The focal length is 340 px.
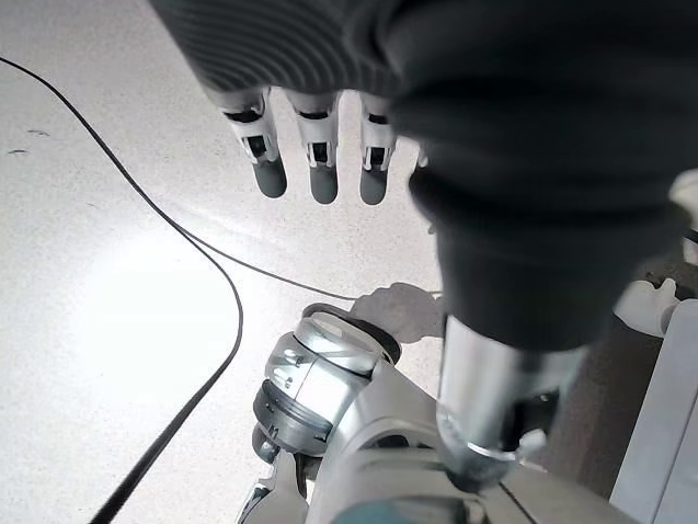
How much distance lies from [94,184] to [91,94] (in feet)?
0.548

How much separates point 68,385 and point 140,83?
0.563 meters

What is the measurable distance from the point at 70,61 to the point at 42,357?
1.767ft

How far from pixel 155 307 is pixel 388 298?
1.442ft

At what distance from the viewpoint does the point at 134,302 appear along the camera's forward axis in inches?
23.78

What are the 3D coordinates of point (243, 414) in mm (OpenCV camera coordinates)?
(-194, 281, 599)

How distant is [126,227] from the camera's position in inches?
24.25

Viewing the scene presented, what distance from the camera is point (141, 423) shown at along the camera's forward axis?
585 mm

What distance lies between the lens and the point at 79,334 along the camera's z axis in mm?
592

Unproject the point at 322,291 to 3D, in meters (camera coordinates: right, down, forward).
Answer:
(-0.051, 0.056, 0.655)

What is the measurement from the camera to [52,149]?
0.618 meters

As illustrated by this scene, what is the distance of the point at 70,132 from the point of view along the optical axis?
0.624 metres

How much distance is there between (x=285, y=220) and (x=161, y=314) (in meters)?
0.285

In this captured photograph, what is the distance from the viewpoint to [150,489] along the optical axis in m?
0.572

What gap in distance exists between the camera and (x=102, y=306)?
0.599 metres

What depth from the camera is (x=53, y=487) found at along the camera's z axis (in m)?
0.564

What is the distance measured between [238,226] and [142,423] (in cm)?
39.8

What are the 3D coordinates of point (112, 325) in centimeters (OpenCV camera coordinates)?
(-42.6, 11.4, 59.7)
